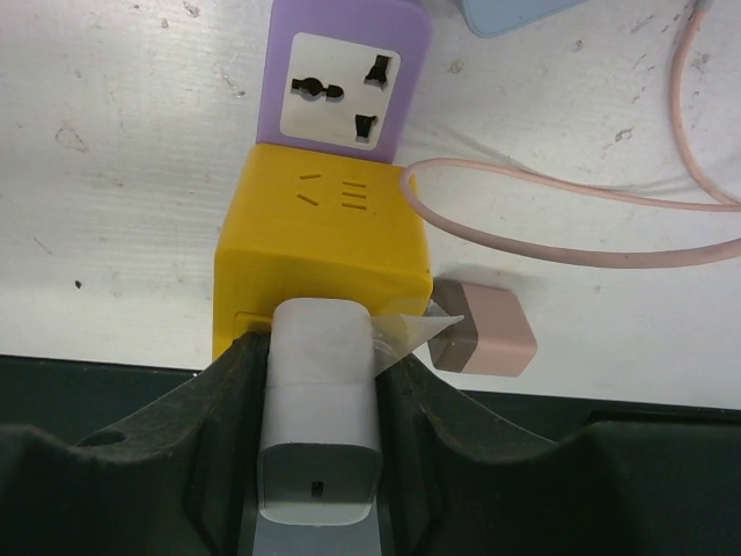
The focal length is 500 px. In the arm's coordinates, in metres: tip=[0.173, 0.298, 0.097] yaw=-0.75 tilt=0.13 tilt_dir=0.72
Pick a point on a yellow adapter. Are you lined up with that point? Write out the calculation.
Yellow adapter: at (322, 238)
Spot straight below the gripper: (317, 338)
Error right in the image ≈ 0.002 m
Error up in the image ≈ 0.030 m
Image right, in the arm's axes = (cos(yaw), sin(yaw)) = (cos(-0.75), sin(-0.75)) = (0.732, -0.682)
Image up, in the arm's axes = (-sin(yaw), cos(yaw)) = (0.682, 0.732)
Move = error right × image right + error up × image up = 0.002 × (0.732, -0.682) + 0.030 × (0.682, 0.732) = (0.022, 0.021) m
Target = tip + move = (0.173, 0.298) + (0.022, 0.021) = (0.195, 0.319) m
Distance to move = √(0.022² + 0.021²) = 0.030 m
Lined up (within 0.02 m)? 0.030 ≥ 0.02, so no
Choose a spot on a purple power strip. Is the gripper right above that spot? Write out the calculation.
Purple power strip: at (380, 23)
Spot straight below the gripper: (317, 338)
Error right in the image ≈ 0.019 m
Error up in the image ≈ 0.069 m
Image right, in the arm's axes = (cos(yaw), sin(yaw)) = (cos(-0.75), sin(-0.75)) = (0.732, -0.682)
Image up, in the arm's axes = (-sin(yaw), cos(yaw)) = (0.682, 0.732)
Move = error right × image right + error up × image up = 0.019 × (0.732, -0.682) + 0.069 × (0.682, 0.732) = (0.061, 0.038) m
Target = tip + move = (0.173, 0.298) + (0.061, 0.038) = (0.234, 0.336) m
Distance to move = √(0.061² + 0.038²) = 0.072 m
Lined up (within 0.02 m)? 0.072 ≥ 0.02, so no
